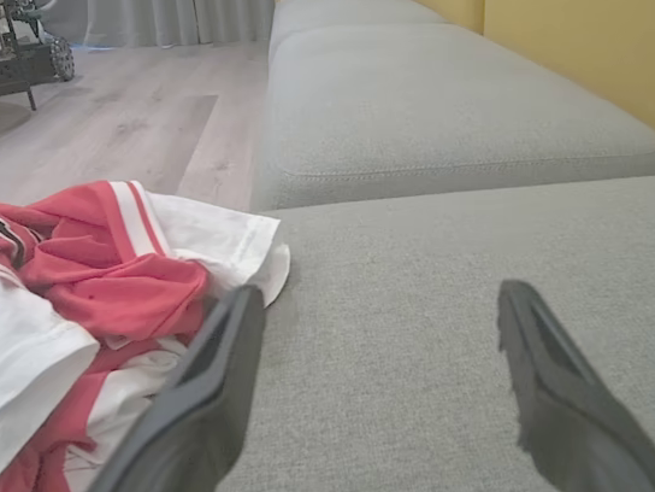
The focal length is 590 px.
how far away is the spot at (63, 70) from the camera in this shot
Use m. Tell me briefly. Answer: Around 2.718 m.
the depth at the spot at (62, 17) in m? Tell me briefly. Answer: 3.466 m from the camera.
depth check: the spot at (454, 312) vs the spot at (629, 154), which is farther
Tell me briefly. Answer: The spot at (629, 154) lies farther out.
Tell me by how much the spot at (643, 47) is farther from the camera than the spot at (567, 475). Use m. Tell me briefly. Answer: Close to 0.750 m.
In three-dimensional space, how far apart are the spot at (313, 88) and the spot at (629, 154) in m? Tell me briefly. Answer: I get 0.490 m.
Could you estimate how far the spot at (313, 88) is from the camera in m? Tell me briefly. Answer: Roughly 0.953 m.
